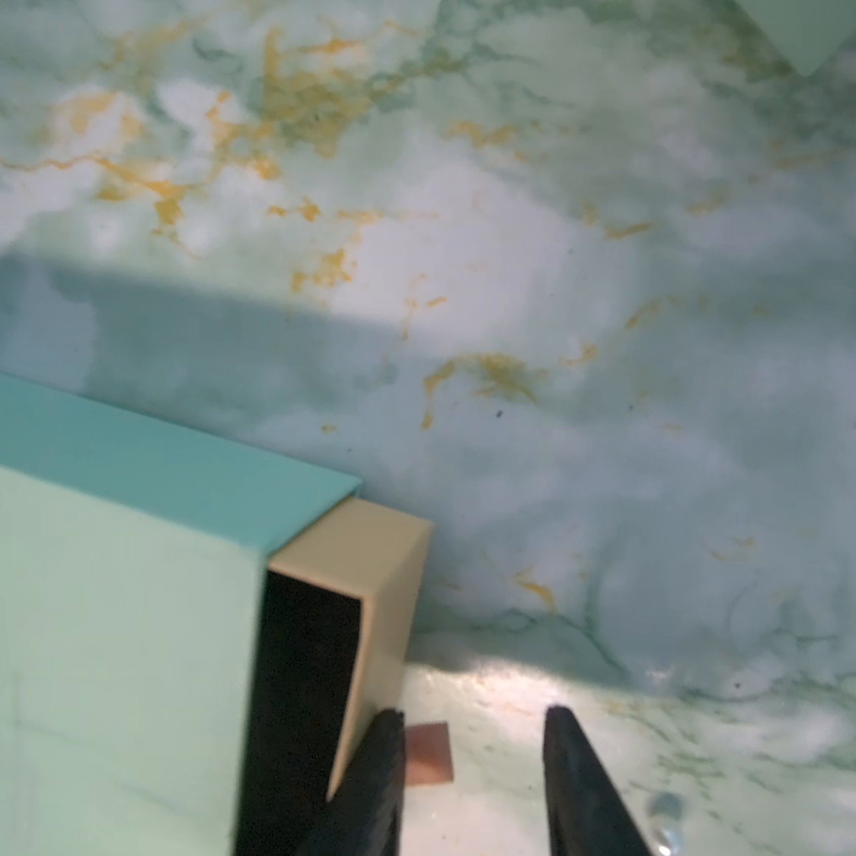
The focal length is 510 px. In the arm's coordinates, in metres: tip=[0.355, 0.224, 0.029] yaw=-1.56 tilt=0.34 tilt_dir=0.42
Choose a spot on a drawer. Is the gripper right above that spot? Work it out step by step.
Drawer: pixel (385, 586)
Where the gripper would land: (473, 681)
Error right in the picture ≈ -0.011 m
Error up in the picture ≈ 0.032 m
Picture right, in the arm's axes = (cos(yaw), sin(yaw)) = (cos(-1.56), sin(-1.56)) = (0.011, -1.000)
Picture up, in the arm's axes = (-sin(yaw), cos(yaw)) = (1.000, 0.011)
Move = error right * picture right + error up * picture up = -0.011 * (0.011, -1.000) + 0.032 * (1.000, 0.011) = (0.032, 0.011) m
Target = tip + move = (0.355, 0.224) + (0.032, 0.011) = (0.387, 0.235) m
Distance to move = sqrt(0.032^2 + 0.011^2) = 0.034 m
Lined up (within 0.02 m)? 0.034 >= 0.02, so no
